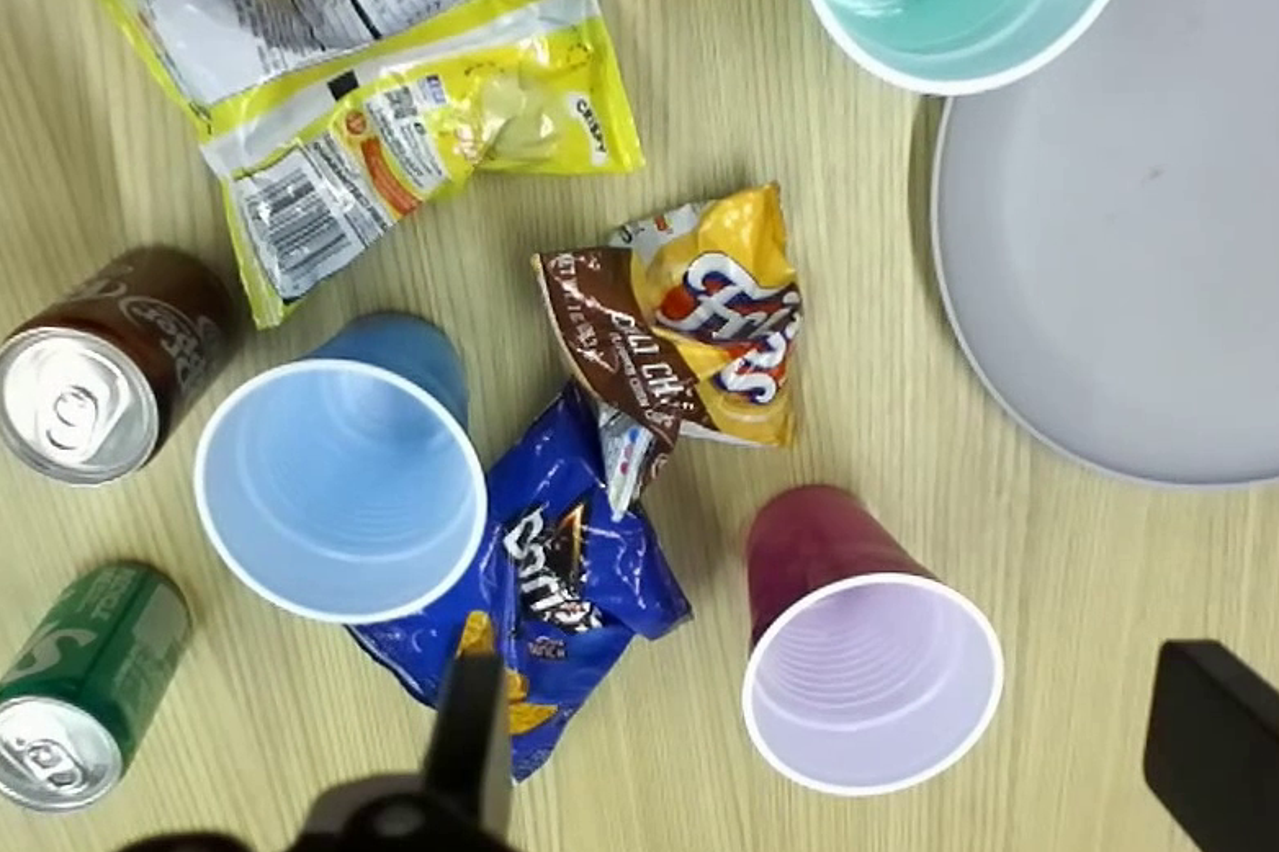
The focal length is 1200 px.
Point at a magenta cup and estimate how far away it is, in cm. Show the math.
Pixel: (866, 654)
Opposite edges: (872, 794), (875, 519)
Apparent size = sqrt((875 - 872)^2 + (794 - 519)^2) = 275 px
True size: about 10.7 cm
Distance = focal length * true size / apparent size = 1200 * 10.7 / 275 = 46.7 cm
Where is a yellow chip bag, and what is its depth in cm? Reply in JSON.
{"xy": [416, 139], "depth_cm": 41.2}
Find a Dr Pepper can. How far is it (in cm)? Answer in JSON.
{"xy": [113, 368], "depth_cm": 37.9}
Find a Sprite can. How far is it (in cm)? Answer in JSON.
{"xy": [80, 686], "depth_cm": 44.0}
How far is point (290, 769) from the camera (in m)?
0.574
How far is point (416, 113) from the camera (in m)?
0.406
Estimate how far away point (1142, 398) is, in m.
0.500
